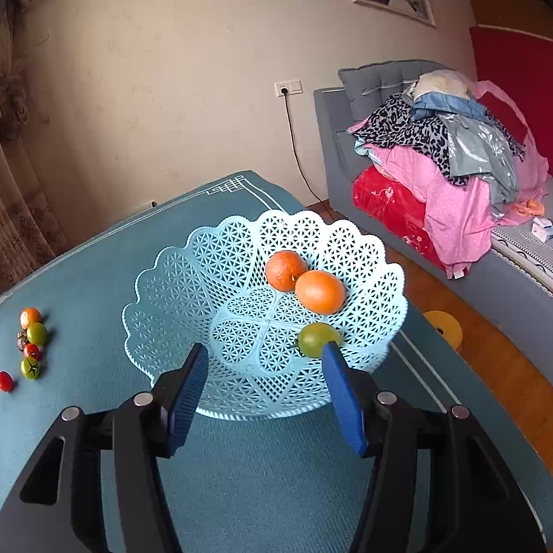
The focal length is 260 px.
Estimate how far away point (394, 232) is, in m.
1.240
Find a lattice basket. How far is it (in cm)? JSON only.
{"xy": [207, 292], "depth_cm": 25.4}
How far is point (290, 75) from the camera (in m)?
1.205
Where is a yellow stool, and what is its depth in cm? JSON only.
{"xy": [443, 321], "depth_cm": 78.1}
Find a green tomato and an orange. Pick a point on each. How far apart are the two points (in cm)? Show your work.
Green tomato: at (315, 334), depth ≈ 18.2 cm
Orange: at (320, 292), depth ≈ 20.7 cm
Difference in the image plane ≈ 3.0 cm
Depth difference = 20.7 − 18.2 = 2.5 cm
Distance = √(difference in the image plane² + depth difference²) = √(3.0² + 2.5²) = 3.9 cm
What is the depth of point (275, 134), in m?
1.404
